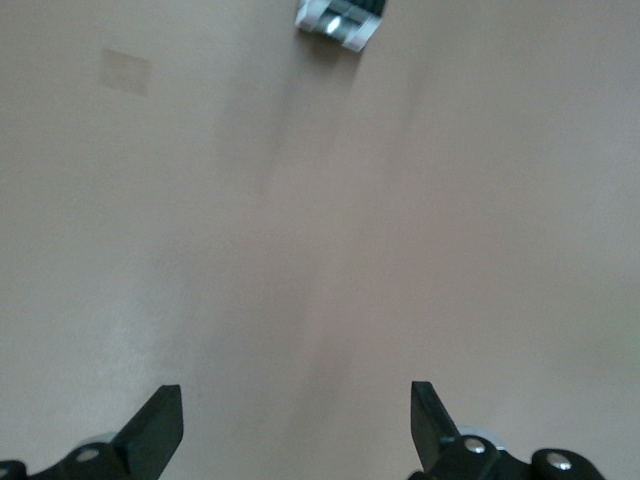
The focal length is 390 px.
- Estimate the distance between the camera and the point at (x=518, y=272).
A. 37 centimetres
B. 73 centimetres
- A. 37 centimetres
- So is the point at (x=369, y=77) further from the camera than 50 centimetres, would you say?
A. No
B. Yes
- A. No
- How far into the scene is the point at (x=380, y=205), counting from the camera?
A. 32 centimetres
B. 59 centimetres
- A. 32 centimetres
